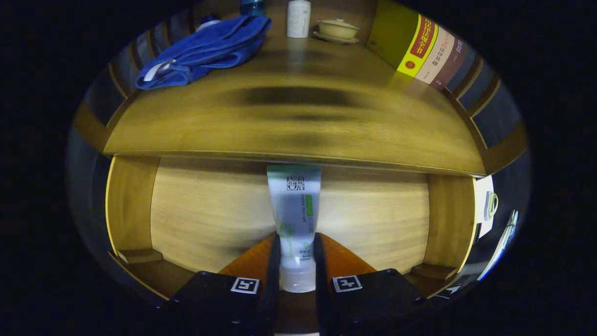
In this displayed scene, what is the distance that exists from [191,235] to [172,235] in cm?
4.1

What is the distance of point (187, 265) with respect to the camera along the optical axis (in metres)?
0.153

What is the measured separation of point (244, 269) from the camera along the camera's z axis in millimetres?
73

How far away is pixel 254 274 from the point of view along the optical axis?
68 millimetres

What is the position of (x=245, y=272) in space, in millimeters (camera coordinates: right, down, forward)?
(-30, 68, 69)

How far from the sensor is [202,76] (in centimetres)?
14.3

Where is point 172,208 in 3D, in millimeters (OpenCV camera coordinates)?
(-190, 67, 178)

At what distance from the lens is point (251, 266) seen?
0.078m

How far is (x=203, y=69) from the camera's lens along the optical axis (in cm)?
13.7

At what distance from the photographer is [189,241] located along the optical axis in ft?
0.546

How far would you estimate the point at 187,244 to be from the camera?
6.48 inches

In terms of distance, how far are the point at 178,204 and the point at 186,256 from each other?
3.70 inches

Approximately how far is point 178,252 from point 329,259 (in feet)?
0.755
